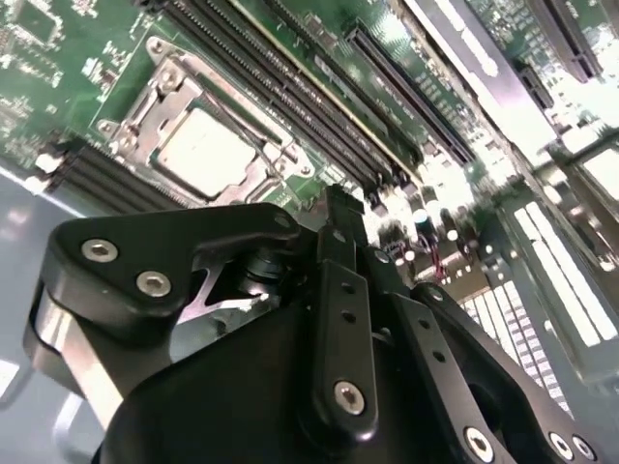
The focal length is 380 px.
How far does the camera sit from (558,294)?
0.169 meters

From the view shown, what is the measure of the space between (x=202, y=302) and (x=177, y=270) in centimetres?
2.4

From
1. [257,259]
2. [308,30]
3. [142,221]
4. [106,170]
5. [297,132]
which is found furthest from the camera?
[106,170]

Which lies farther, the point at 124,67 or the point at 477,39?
the point at 124,67

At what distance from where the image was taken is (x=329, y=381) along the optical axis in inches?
2.56

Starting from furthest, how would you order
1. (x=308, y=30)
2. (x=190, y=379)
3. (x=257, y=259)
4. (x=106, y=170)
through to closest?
1. (x=106, y=170)
2. (x=308, y=30)
3. (x=257, y=259)
4. (x=190, y=379)

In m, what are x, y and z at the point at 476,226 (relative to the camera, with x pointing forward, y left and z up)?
(0.235, -0.103, 0.001)

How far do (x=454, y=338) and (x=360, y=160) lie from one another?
0.121 metres

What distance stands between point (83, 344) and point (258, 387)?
0.033 m

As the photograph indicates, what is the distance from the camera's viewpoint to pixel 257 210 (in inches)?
4.49

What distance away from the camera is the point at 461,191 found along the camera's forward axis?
0.219 meters

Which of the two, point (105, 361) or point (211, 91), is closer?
point (105, 361)

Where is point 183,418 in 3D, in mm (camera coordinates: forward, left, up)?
(57, 19, -28)

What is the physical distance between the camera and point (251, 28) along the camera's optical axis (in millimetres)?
164

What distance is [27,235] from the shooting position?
0.209 metres

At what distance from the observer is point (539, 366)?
17.7 cm

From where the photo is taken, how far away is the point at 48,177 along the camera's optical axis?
21.0 centimetres

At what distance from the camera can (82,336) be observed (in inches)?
2.72

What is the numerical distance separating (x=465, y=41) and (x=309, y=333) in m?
0.087

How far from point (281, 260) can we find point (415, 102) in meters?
0.110

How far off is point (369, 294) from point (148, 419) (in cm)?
6.9

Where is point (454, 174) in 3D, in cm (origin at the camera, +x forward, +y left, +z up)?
(21.2, -8.1, 3.0)

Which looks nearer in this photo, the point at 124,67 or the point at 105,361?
the point at 105,361
